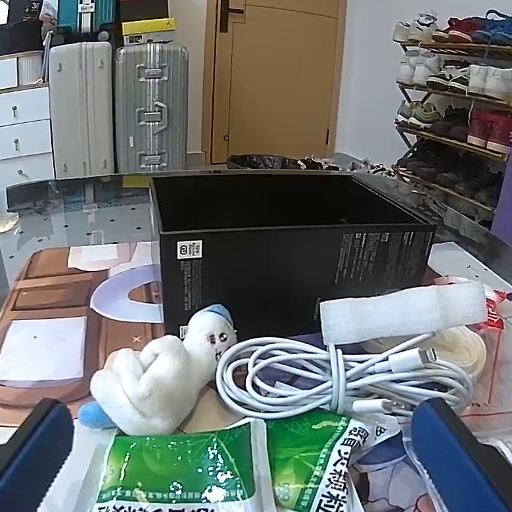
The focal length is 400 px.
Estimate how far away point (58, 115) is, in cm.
159.5
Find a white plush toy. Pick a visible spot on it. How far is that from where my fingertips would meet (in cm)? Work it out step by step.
Where the fingertips would meet: at (243, 389), depth: about 13.1 cm
White plush toy: at (160, 379), depth: about 16.5 cm
Ahead = object depth - fingertip depth = 16.5 - 13.1 = 3.4 cm
Right of the fingertips: about -3.5 cm
Down from the fingertips: about 0.6 cm
Distance = sqrt(ahead^2 + right^2 + down^2) = sqrt(3.4^2 + (-3.5)^2 + 0.6^2) = 4.9 cm
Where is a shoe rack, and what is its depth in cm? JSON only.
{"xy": [463, 91], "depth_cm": 131.5}
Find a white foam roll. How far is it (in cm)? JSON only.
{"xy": [403, 311], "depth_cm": 19.1}
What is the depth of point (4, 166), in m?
1.627
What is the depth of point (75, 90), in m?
1.564
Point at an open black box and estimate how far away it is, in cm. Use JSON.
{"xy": [285, 248], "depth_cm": 22.2}
